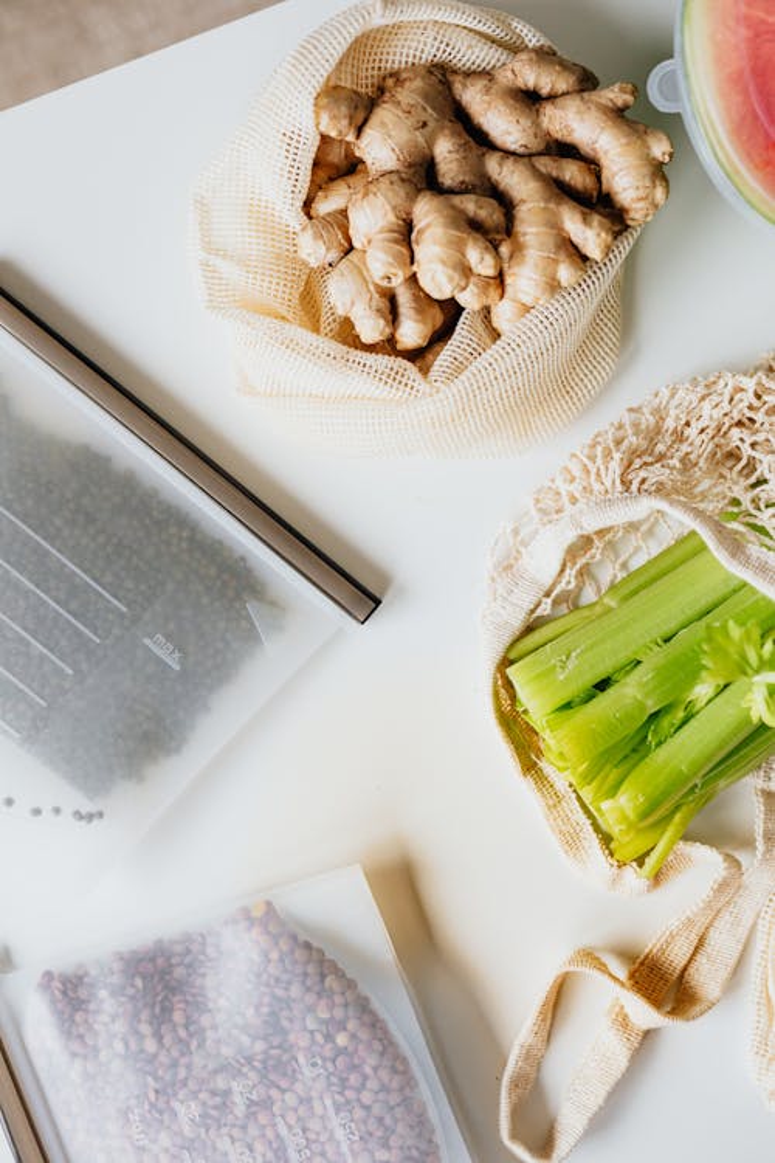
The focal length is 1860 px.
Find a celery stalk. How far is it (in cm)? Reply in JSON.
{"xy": [619, 634], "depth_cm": 98.8}
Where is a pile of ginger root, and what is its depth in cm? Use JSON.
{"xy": [471, 194], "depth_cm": 95.1}
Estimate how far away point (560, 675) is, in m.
0.99
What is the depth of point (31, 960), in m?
1.06
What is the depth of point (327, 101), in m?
0.96
